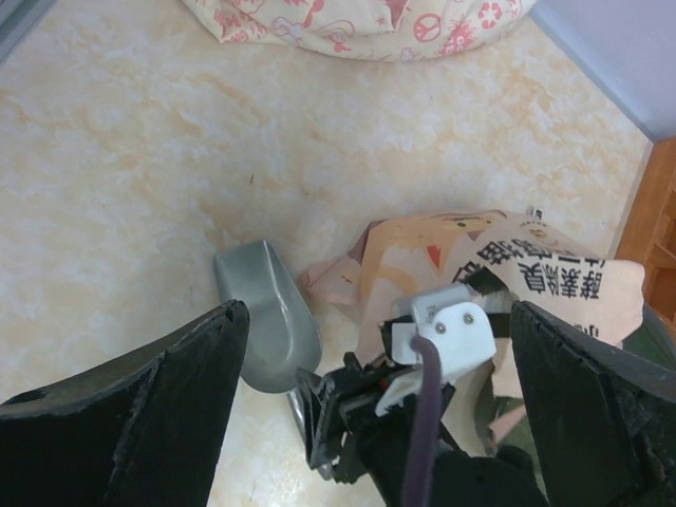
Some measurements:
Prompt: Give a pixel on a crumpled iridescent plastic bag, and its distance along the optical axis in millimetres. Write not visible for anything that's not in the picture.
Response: not visible

